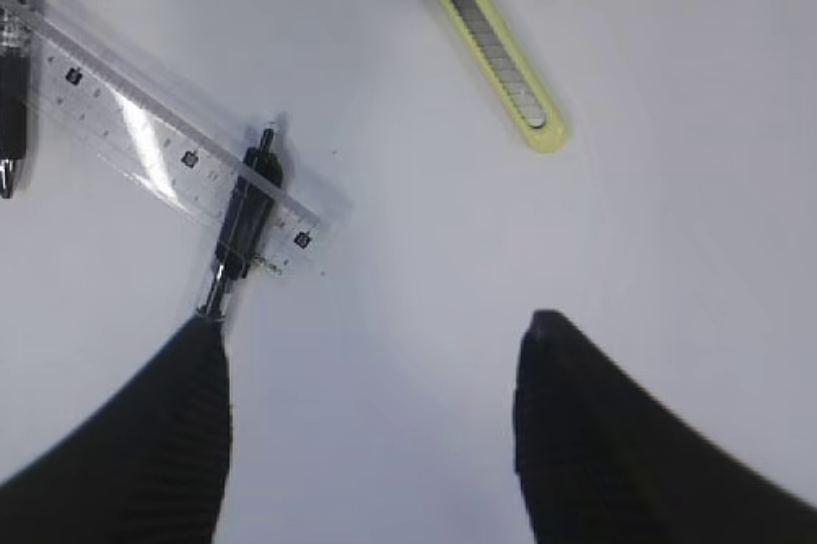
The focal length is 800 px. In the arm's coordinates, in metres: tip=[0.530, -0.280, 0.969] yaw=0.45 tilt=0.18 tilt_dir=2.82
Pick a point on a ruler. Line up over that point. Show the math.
Ruler: at (126, 129)
Spot straight below the gripper: (418, 97)
Error right in the image: about -0.104 m
Error up in the image: about -0.012 m
Image right, in the arm's axes = (cos(yaw), sin(yaw)) = (cos(0.45), sin(0.45)) = (0.900, 0.435)
Image up, in the arm's axes = (-sin(yaw), cos(yaw)) = (-0.435, 0.900)
Move = error right * image right + error up * image up = -0.104 * (0.900, 0.435) + (-0.012) * (-0.435, 0.900) = (-0.088, -0.056) m
Target = tip + move = (0.530, -0.280) + (-0.088, -0.056) = (0.442, -0.336) m
Length of the move = sqrt((-0.088)^2 + (-0.056)^2) = 0.104 m
Lined up before moving (within 0.02 m)? 0.104 >= 0.02, so no
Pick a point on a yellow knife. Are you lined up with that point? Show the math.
Yellow knife: at (459, 7)
Spot straight below the gripper: (418, 97)
Error right in the image: about 0.013 m
Error up in the image: about 0.032 m
Image right, in the arm's axes = (cos(yaw), sin(yaw)) = (cos(0.45), sin(0.45)) = (0.900, 0.435)
Image up, in the arm's axes = (-sin(yaw), cos(yaw)) = (-0.435, 0.900)
Move = error right * image right + error up * image up = 0.013 * (0.900, 0.435) + 0.032 * (-0.435, 0.900) = (-0.002, 0.034) m
Target = tip + move = (0.530, -0.280) + (-0.002, 0.034) = (0.528, -0.246) m
Length of the move = sqrt((-0.002)^2 + 0.034^2) = 0.034 m
Lined up (within 0.02 m)? 0.034 >= 0.02, so no
